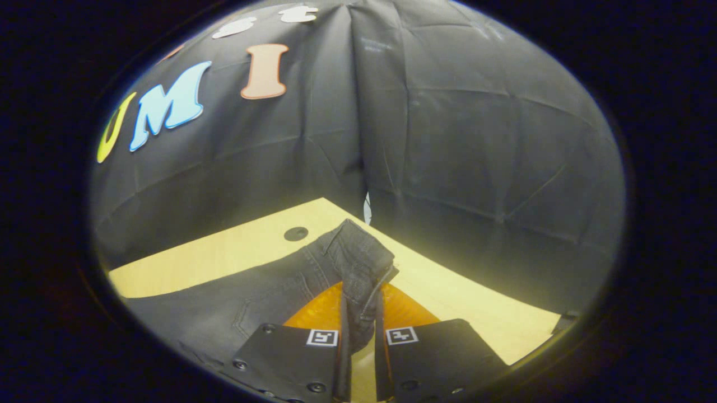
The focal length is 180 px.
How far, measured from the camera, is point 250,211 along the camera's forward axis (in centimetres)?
54.6

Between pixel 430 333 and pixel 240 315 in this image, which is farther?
pixel 240 315

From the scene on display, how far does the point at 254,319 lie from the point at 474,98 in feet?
2.248

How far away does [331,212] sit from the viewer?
38.7cm

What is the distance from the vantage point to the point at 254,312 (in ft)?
0.470

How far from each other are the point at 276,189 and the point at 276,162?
0.345 ft

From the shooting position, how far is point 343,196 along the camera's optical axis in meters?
0.715

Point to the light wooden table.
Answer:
(223, 258)

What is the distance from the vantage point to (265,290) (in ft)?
0.569

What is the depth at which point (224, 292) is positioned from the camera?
0.169m

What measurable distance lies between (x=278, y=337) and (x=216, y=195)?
57.8 centimetres

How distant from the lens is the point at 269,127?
49.1cm

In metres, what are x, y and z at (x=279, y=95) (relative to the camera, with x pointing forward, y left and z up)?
(0.454, 0.254, 0.475)

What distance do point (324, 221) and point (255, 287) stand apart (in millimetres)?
200

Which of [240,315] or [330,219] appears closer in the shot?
[240,315]

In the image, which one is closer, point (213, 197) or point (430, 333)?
point (430, 333)

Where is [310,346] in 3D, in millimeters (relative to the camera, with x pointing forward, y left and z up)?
(62, 20, -65)

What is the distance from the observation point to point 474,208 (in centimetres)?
43.7
